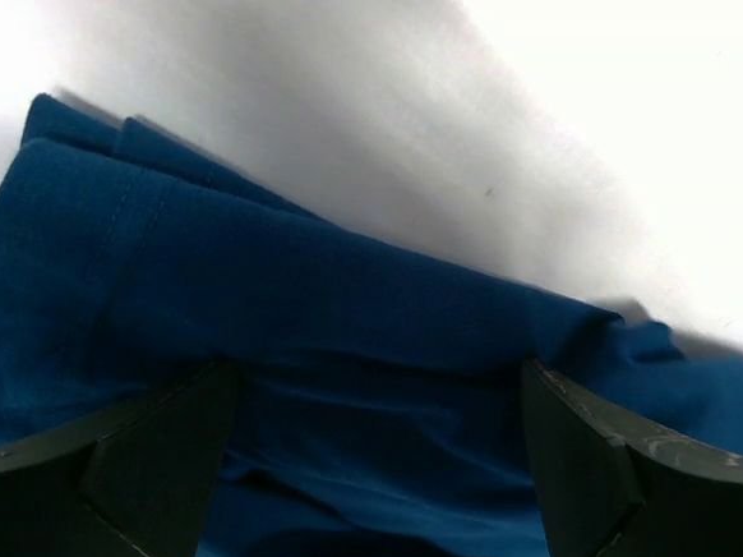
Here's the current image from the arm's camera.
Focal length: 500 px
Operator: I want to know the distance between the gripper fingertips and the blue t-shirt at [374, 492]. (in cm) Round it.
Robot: 4 cm
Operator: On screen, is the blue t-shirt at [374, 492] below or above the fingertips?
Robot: below
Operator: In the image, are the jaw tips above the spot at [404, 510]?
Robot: yes
